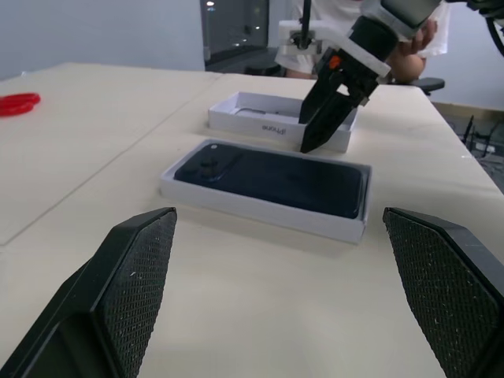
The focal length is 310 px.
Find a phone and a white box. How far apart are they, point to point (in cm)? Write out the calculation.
Phone: pixel (242, 164), depth ≈ 28.7 cm
White box: pixel (329, 226), depth ≈ 23.0 cm
Difference across the image ≈ 8.4 cm
Depth difference = 28.7 - 23.0 = 5.7 cm
Total distance = sqrt(difference across the image^2 + depth difference^2) = sqrt(8.4^2 + 5.7^2) = 10.2 cm
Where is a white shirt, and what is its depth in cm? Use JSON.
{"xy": [342, 13], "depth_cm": 82.0}
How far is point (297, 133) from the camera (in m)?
0.362
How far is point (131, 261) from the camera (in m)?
0.069
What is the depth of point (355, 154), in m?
0.347
